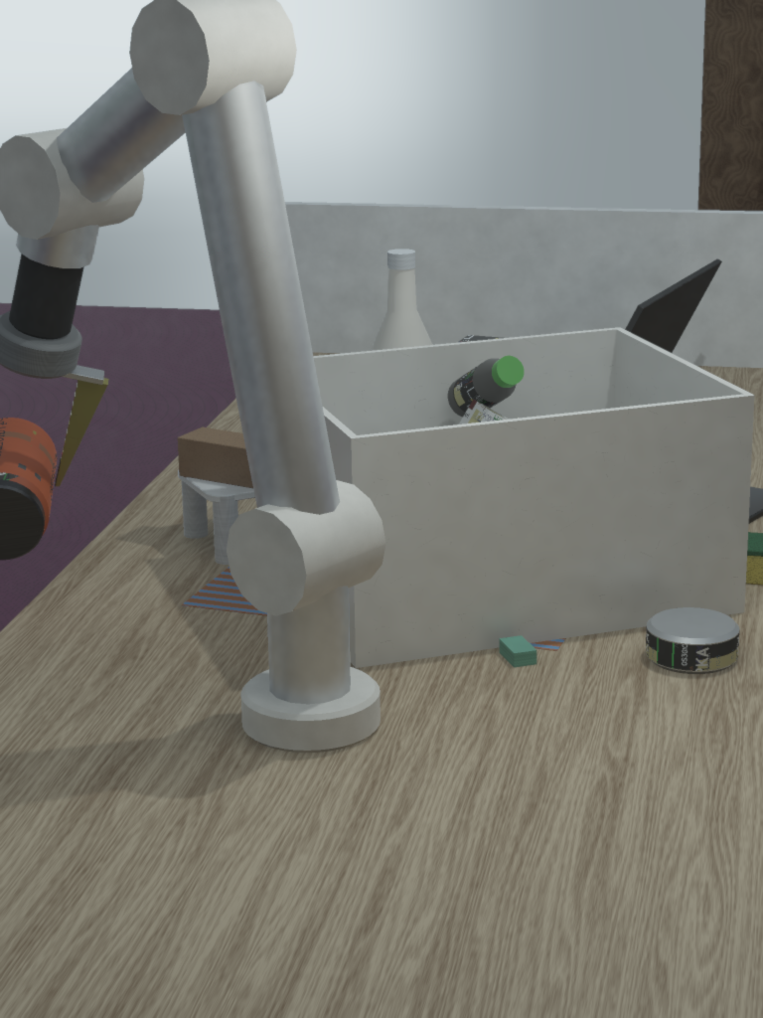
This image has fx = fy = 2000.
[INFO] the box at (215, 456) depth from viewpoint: 7.0 feet
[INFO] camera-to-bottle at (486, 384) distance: 6.6 feet
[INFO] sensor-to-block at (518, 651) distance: 6.0 feet
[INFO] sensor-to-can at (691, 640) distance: 5.9 feet
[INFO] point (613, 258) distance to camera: 9.4 feet
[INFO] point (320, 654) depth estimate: 5.5 feet
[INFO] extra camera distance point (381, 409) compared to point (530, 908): 2.2 feet
